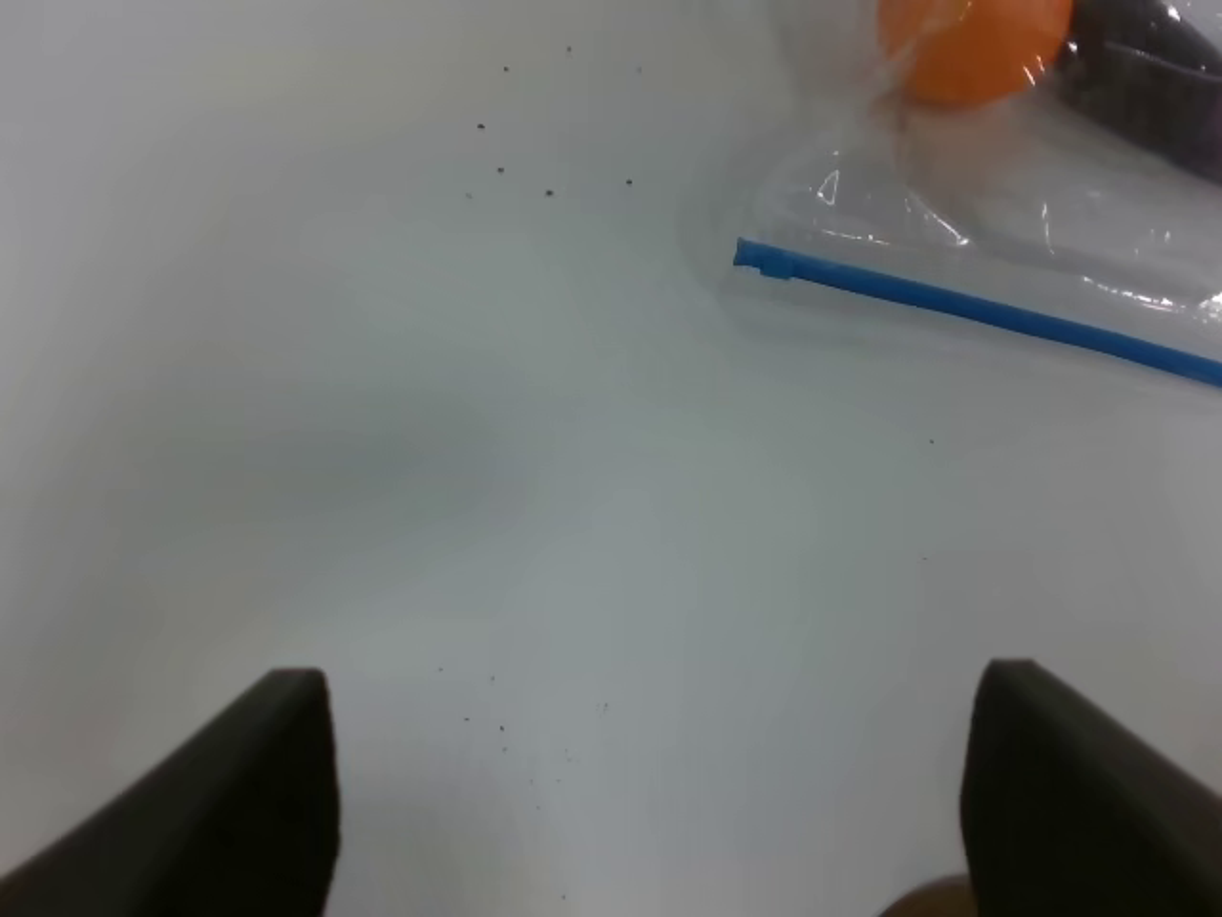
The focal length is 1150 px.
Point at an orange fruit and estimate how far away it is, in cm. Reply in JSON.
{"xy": [974, 52], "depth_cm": 50.5}
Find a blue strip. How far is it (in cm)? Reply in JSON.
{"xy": [774, 262], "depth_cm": 47.1}
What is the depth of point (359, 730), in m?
0.348
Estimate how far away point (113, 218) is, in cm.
46.6
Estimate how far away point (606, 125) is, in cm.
51.0
